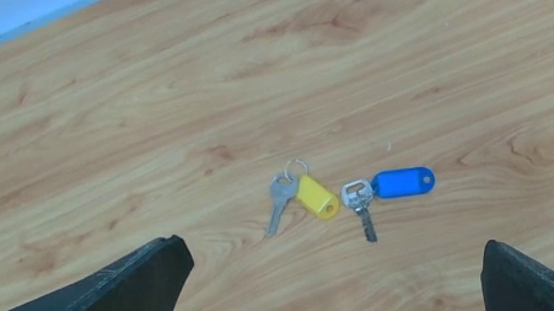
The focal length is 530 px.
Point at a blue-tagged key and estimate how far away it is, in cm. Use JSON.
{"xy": [408, 181], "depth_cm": 41.0}
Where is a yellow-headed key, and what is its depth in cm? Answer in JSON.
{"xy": [321, 202], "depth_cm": 41.9}
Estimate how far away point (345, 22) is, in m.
0.487
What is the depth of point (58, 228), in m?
0.473
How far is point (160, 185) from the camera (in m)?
0.466
